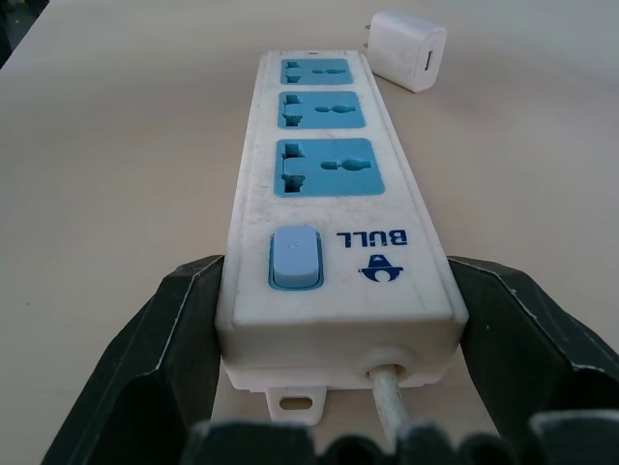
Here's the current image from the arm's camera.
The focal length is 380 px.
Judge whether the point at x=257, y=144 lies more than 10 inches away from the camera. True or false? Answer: false
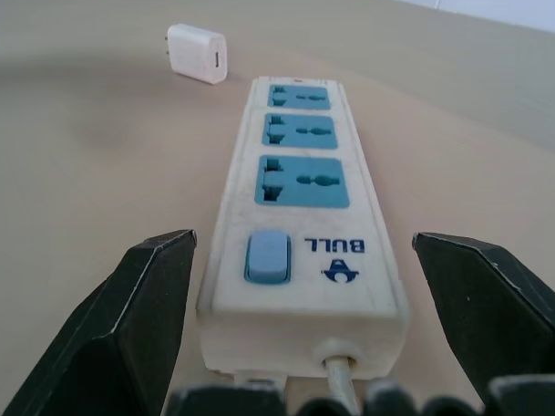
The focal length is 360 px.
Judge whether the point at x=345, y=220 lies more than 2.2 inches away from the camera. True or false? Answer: true
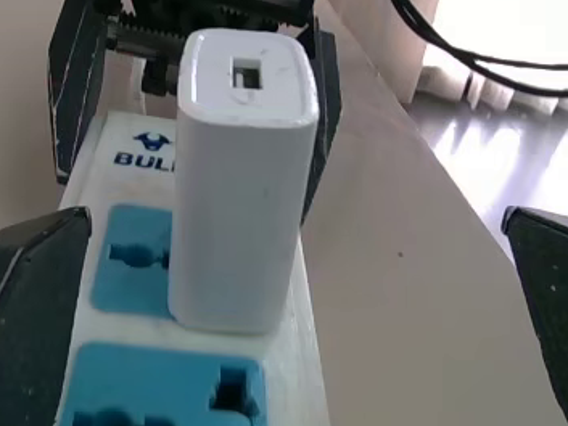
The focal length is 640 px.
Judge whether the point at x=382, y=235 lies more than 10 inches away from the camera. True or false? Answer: false
